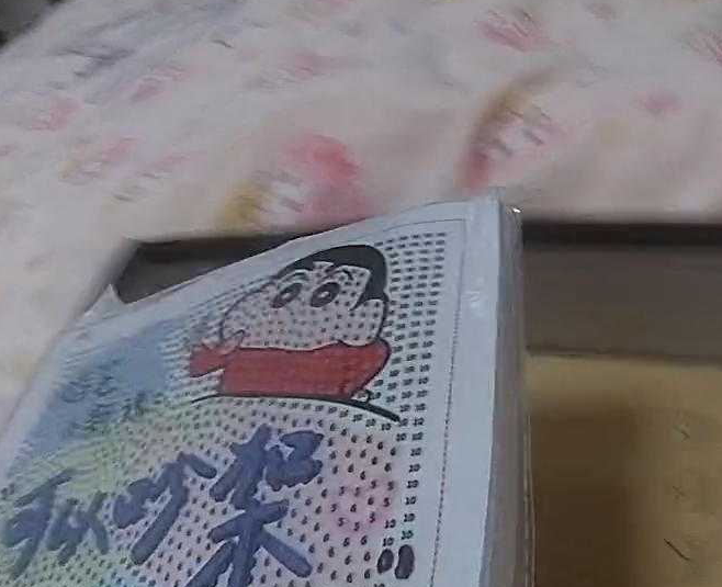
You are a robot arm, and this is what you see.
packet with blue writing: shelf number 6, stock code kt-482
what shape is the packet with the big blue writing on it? it's rectangular.
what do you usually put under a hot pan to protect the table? a trivet or heat mat
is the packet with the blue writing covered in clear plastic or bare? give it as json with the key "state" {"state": "covered in clear plastic"}
How far is point 106,512 from where the picture was taken? Report lengths in millimetres. Return JSON. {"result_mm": 153}
ok so point 88,407 and the packet located at 266,562, which one is further away from the camera in this shot
Return JSON. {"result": "point 88,407"}
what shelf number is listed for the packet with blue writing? shelf number 6
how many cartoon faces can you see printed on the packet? there's just one cartoon face.
Please determine how far apart point 181,210 and the packet located at 266,562 are. Report lengths in millimetres. Return JSON. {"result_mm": 375}
